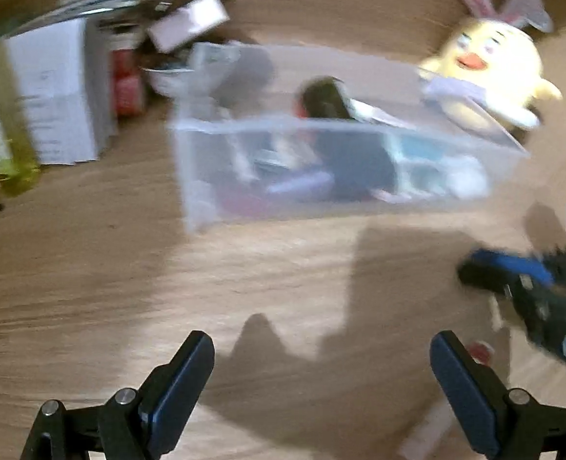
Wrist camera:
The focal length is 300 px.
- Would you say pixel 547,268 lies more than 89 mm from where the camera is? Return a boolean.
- true
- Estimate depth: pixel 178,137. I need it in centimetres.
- That's 13.2 cm.
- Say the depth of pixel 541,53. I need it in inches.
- Around 10.3 in.
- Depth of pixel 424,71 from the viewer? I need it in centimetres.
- The camera is 27.6 cm from pixel 424,71.
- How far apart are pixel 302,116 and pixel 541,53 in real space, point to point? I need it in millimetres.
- Just about 401 mm.
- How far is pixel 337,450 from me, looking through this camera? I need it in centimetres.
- Depth: 10.9 cm.
